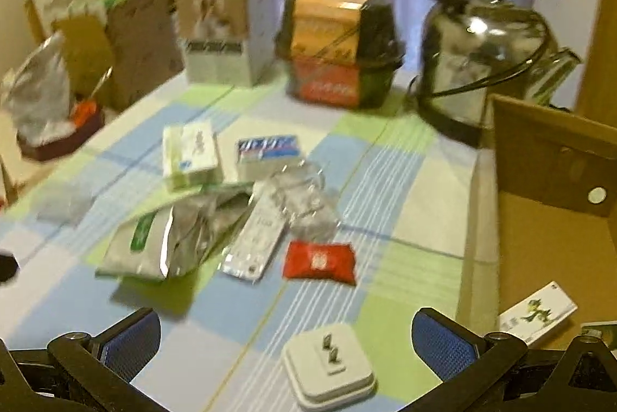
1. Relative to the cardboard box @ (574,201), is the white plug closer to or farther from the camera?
closer
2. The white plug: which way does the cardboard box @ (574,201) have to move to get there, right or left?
left
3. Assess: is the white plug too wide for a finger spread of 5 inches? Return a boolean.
false
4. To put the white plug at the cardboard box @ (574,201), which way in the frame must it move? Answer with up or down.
up
